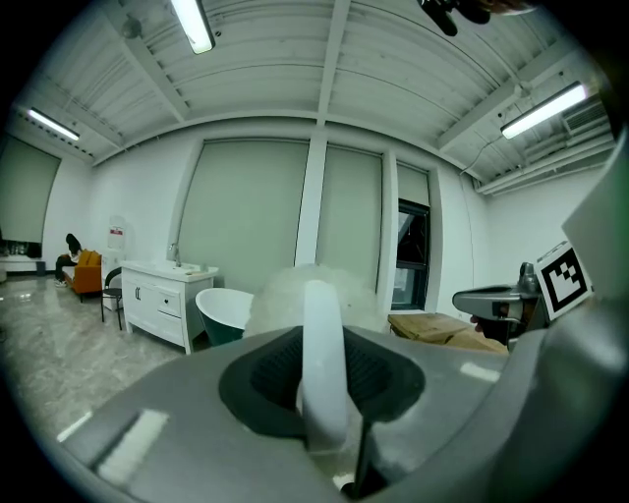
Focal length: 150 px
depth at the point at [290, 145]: 1.61 meters
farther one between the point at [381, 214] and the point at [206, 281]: the point at [381, 214]
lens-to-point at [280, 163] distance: 1.59 meters
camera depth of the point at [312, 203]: 1.49 meters
